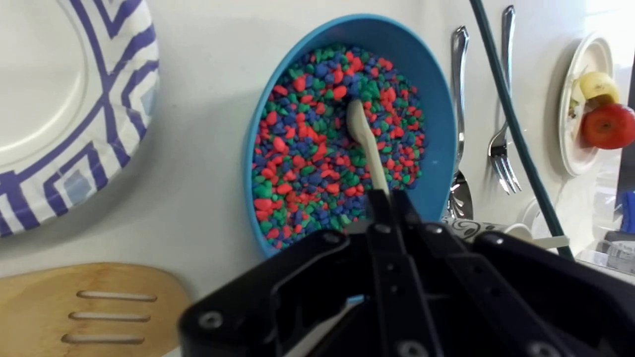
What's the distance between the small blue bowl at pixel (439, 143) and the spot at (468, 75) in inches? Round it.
6 inches
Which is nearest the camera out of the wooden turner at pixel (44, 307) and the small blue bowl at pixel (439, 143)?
The wooden turner
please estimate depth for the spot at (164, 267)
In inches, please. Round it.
9 inches
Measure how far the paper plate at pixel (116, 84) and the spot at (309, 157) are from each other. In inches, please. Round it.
4 inches
